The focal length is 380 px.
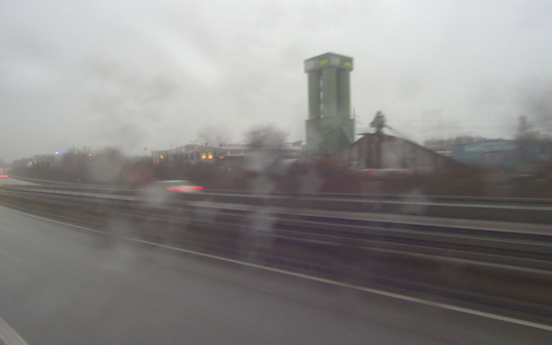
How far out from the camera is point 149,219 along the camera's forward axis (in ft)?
42.1

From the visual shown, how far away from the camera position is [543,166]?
64.9 ft

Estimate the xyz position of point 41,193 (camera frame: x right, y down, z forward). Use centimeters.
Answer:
(-1271, 113, 2098)

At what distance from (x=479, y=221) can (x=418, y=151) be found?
6804 centimetres

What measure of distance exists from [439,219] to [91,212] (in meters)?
14.2

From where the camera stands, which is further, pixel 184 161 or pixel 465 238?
pixel 184 161

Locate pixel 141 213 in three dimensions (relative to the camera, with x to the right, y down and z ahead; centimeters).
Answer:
(-400, 120, 1148)

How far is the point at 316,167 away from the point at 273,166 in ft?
19.2

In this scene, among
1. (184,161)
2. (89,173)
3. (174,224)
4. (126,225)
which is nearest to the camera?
(174,224)

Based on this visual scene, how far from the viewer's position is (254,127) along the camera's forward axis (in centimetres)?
3721

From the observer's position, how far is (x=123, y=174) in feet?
173

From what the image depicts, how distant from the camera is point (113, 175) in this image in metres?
55.1

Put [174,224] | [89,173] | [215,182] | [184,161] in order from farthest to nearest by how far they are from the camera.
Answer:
[89,173] → [184,161] → [215,182] → [174,224]

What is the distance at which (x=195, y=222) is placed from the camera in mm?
9407

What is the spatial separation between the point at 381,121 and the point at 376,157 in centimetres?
694

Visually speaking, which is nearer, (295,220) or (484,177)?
(295,220)

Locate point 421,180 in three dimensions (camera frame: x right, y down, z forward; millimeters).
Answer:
(7945, 443, 20662)

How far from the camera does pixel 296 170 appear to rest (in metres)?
30.9

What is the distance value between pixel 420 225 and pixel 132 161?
191 ft

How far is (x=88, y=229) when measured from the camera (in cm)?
1199

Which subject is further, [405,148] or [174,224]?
[405,148]

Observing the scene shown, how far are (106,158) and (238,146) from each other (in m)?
31.5

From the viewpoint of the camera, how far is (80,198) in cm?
1616
